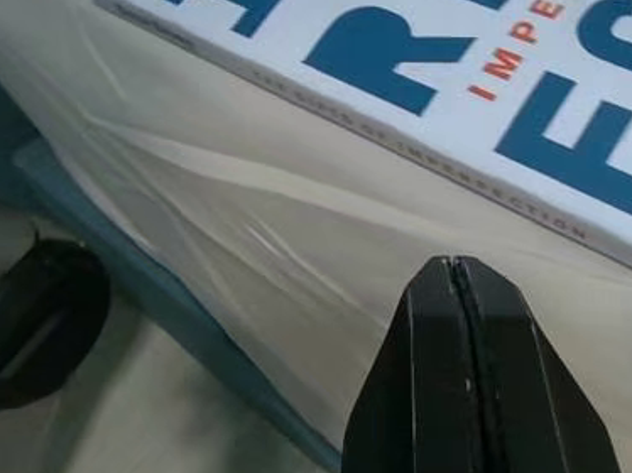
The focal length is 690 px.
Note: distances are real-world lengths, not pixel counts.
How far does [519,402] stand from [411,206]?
0.315 ft

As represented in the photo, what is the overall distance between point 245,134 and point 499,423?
5.89 inches

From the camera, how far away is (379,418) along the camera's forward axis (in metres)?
0.08

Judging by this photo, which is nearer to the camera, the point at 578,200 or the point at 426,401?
the point at 426,401

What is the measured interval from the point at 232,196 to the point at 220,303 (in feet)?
0.34

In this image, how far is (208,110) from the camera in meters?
0.21

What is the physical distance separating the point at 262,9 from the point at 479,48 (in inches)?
2.72

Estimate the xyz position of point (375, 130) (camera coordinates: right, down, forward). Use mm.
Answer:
(15, -27, 171)

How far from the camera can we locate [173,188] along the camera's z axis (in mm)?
261

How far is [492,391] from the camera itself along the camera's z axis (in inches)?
2.91

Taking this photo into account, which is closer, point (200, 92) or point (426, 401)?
point (426, 401)

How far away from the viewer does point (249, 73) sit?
0.648ft

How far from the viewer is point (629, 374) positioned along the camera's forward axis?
0.14m

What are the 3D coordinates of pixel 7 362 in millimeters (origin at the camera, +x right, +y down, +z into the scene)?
(-159, 64, 379)

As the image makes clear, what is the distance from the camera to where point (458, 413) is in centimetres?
7.1

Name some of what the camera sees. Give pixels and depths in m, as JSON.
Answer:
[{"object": "book", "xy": [448, 43], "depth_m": 0.171}]

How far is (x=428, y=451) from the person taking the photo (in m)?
0.07

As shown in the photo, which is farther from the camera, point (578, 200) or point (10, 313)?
point (10, 313)
